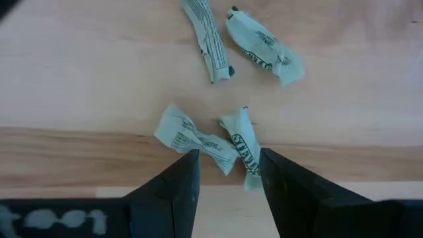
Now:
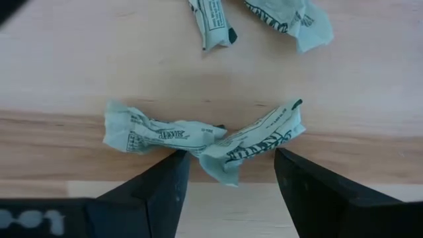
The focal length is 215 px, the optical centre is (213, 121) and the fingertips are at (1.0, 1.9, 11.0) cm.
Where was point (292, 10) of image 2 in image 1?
[275, 55]
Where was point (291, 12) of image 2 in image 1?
[274, 56]
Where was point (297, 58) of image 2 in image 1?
[279, 89]
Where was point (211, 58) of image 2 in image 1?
[216, 87]
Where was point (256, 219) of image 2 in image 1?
[248, 214]
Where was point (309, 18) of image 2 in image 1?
[287, 59]
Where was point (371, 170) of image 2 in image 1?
[333, 170]
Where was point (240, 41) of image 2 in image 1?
[237, 74]
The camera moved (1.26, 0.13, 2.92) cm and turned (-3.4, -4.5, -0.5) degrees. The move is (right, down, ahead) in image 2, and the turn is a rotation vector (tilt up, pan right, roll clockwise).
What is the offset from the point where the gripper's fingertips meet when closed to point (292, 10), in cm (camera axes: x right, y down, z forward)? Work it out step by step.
In image 1: (275, 55)
Lens distortion: small
Without the rotation = (275, 55) rotated by (3.4, 4.5, 0.5) degrees = (296, 39)
Shift in y = 39 - 10 = 29 px
Pixels from centre = 39 - 121 = -82 px
Depth = (focal length × move down - pixels from centre × move ahead) / shift = (215 × 0.13 - (-82) × 2.92) / 29 = (27.95 - (-239.44)) / 29 = 267.39 / 29 = 9.2 cm
Right of the camera = (x - centre x) × depth / focal length = (292 - 213) × 9.2 / 215 = 3.4 cm
Down from the camera = (y - centre y) × depth / focal length = (10 - 121) × 9.2 / 215 = -4.7 cm
Offset = (right, down, depth) - fingertips = (3.4, -4.7, 9.2) - (1.0, 1.9, 11.0) = (2.4, -6.6, -1.8) cm
Would closing now pinch that exact spot? no
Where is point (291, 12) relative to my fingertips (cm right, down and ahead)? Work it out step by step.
In image 1: (274, 56)
Lens distortion: small
Without the rotation = (274, 56) rotated by (3.4, 4.5, 0.5) degrees = (295, 41)
Shift in y = 41 - 12 = 29 px
Pixels from centre = 41 - 121 = -80 px
Depth = (focal length × move down - pixels from centre × move ahead) / shift = (215 × 0.13 - (-80) × 2.92) / 29 = (27.95 - (-233.6)) / 29 = 261.55 / 29 = 9.0 cm
Right of the camera = (x - centre x) × depth / focal length = (291 - 213) × 9.0 / 215 = 3.3 cm
Down from the camera = (y - centre y) × depth / focal length = (12 - 121) × 9.0 / 215 = -4.6 cm
Offset = (right, down, depth) - fingertips = (3.3, -4.6, 9.0) - (1.0, 1.9, 11.0) = (2.3, -6.5, -2.0) cm
Would closing now pinch that exact spot? no
